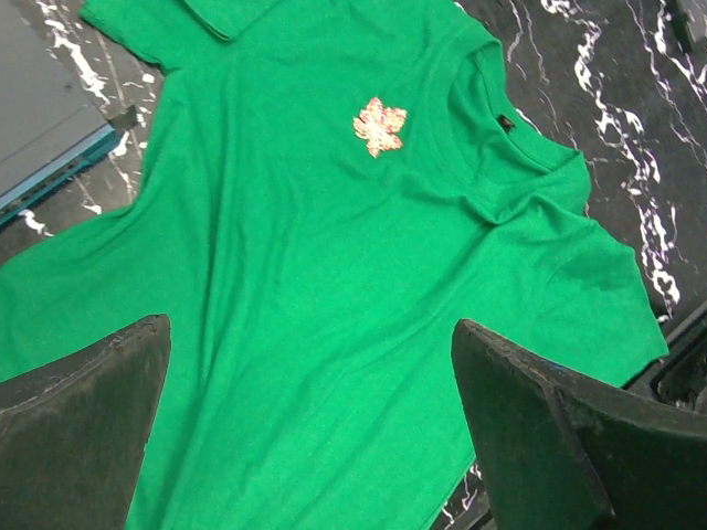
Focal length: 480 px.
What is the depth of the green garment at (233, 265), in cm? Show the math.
Actual span ≈ 52.0 cm
Endpoints: (6, 265), (635, 265)
Apparent span = 635 - 6 = 629 px
Distance from the camera = focal length · actual span / apparent span = 480 · 52.0 / 629 = 39.7 cm
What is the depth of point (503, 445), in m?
0.108
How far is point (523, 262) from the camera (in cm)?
42.9
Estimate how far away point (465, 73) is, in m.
0.408
